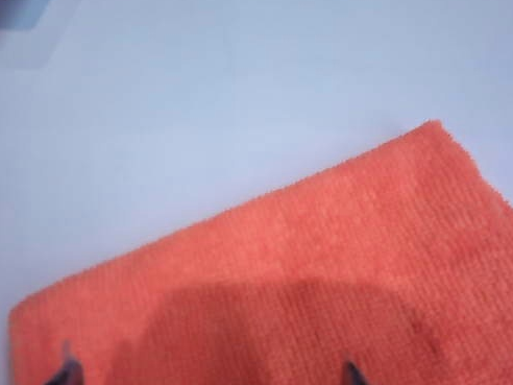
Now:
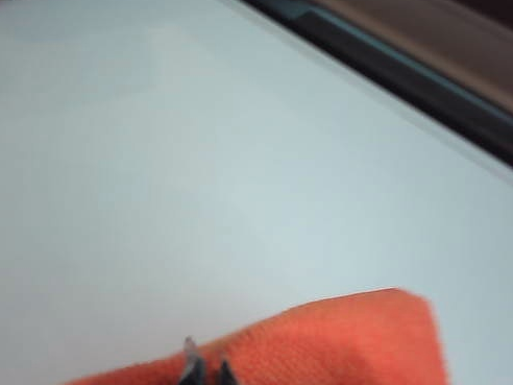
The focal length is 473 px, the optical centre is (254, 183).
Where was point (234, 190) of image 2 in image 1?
out of view
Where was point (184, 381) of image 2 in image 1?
on the gripper
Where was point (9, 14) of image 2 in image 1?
out of view
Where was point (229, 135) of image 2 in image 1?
out of view
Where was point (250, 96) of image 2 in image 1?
out of view
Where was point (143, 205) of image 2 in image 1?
out of view
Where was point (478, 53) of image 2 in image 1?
out of view
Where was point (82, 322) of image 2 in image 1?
out of view
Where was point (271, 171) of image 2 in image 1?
out of view
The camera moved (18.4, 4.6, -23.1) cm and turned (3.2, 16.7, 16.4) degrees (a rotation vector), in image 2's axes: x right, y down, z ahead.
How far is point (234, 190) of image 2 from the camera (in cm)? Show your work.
Match in image 1: out of view, so can't triangulate
Depth by eye ≈ 39.1 cm
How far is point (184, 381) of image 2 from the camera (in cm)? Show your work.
Match in image 1: it moves with the camera, so can't triangulate
Depth by eye ≈ 8.7 cm
